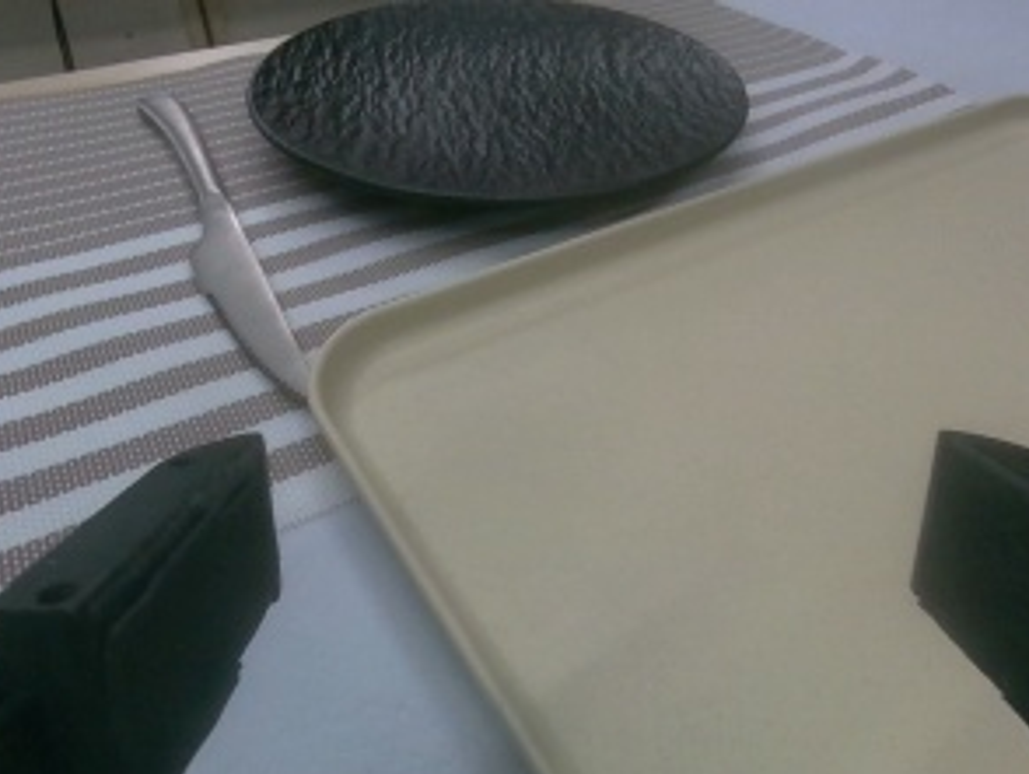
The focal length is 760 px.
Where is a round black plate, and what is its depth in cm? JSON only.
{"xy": [456, 99], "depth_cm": 33.7}
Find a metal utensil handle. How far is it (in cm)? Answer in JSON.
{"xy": [162, 113], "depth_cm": 33.1}
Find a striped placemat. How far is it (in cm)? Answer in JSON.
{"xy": [75, 372], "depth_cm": 21.9}
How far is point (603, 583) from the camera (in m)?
0.176
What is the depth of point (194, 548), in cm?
7.4
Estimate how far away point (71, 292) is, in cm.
24.5
